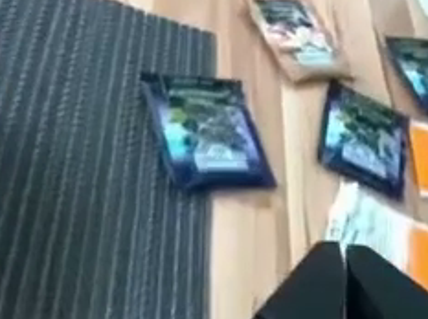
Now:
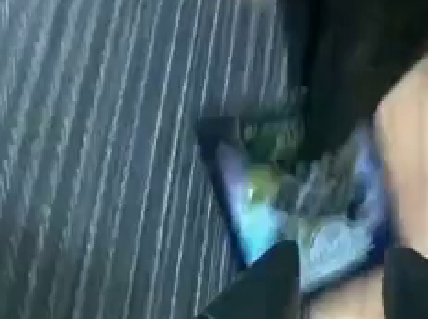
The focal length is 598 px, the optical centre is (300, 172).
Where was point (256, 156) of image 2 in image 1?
[174, 104]
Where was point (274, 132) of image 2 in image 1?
[186, 95]
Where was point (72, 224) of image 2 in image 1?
[58, 134]
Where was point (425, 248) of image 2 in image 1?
[283, 170]
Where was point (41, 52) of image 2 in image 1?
[35, 36]
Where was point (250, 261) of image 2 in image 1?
[173, 158]
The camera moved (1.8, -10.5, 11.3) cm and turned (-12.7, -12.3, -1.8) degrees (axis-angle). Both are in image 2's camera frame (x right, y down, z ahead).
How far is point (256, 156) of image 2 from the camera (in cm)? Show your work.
Same point in image 1: (174, 104)
Lens distortion: small
Corrected for the turn = (174, 104) rotated by (12.7, 12.3, 1.8) degrees = (306, -36)
Parallax in y = -36 - 156 = -192 px
Pixels from centre = -36 - 172 = -208 px
Depth = (focal length * move down - pixels from centre * move ahead) / parallax = (598 * (-10.5) - (-208) * 11.3) / (-192) = (-6279 - (-2350.4)) / (-192) = -3928.6 / (-192) = 20.5 cm
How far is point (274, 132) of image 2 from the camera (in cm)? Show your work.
Same point in image 1: (186, 95)
Lens distortion: small
Corrected for the turn = (186, 95) rotated by (12.7, 12.3, 1.8) degrees = (318, -46)
Parallax in y = -46 - 132 = -178 px
Pixels from centre = -46 - 172 = -218 px
Depth = (focal length * move down - pixels from centre * move ahead) / parallax = (598 * (-10.5) - (-218) * 11.3) / (-178) = (-6279 - (-2463.4)) / (-178) = -3815.6 / (-178) = 21.4 cm
